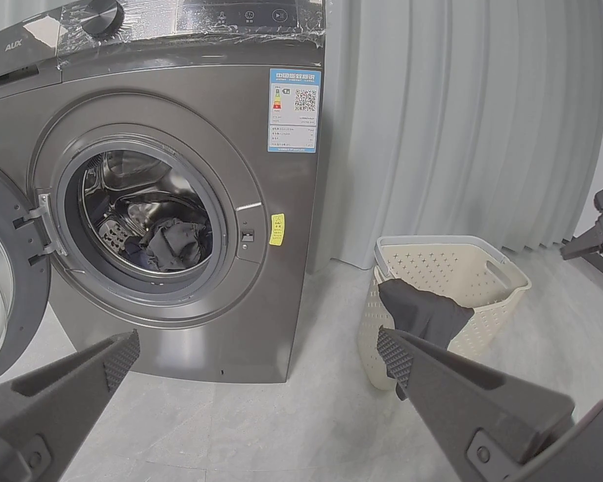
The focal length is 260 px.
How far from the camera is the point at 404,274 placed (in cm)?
74.8

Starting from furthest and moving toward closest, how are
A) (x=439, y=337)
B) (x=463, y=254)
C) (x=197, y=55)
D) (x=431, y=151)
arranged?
1. (x=431, y=151)
2. (x=463, y=254)
3. (x=439, y=337)
4. (x=197, y=55)

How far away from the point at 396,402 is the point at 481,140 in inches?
42.03

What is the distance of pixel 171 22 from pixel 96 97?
0.156m

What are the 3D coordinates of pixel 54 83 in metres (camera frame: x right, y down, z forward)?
(-0.347, -0.220, 0.211)

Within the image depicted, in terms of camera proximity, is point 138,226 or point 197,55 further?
point 138,226

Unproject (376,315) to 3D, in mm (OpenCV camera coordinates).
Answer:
(192, 190, 647)

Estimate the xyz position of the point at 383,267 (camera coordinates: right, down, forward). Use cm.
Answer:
(18.8, 6.3, 59.0)

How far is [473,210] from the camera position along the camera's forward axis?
1.117 meters

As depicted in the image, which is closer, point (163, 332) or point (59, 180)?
point (59, 180)

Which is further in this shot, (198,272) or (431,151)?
(431,151)

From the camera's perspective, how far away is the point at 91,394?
58 mm

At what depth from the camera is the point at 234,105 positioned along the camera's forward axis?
0.287 m

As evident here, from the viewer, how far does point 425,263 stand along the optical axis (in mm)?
739

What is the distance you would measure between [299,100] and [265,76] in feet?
0.175

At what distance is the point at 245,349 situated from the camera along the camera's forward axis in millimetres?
539

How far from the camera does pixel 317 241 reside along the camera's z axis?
3.275ft

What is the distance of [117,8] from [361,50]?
0.812 metres

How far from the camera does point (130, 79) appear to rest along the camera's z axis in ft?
0.788

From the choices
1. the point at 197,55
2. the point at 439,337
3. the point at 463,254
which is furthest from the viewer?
the point at 463,254

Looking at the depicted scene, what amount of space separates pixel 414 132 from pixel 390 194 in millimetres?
252

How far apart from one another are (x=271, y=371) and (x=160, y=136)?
0.573 m

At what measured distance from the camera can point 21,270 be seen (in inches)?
11.09
